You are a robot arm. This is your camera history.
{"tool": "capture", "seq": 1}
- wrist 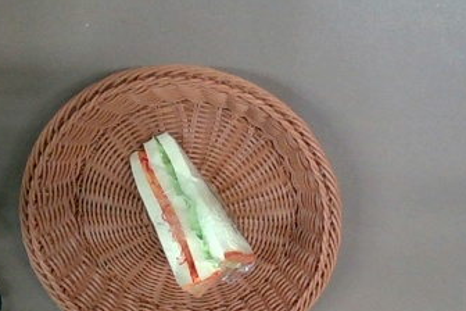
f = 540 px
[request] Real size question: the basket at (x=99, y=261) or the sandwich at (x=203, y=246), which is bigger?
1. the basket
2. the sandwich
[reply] 1
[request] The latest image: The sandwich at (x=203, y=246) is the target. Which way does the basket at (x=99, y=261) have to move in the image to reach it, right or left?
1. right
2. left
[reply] 1
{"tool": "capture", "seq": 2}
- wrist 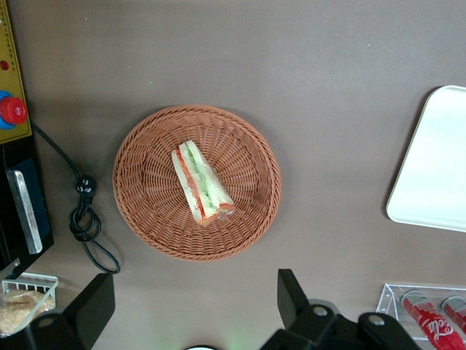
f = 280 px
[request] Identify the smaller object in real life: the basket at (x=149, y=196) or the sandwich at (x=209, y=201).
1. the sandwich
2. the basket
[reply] 1
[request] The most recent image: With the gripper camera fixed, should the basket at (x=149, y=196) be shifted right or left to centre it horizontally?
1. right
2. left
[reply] 1
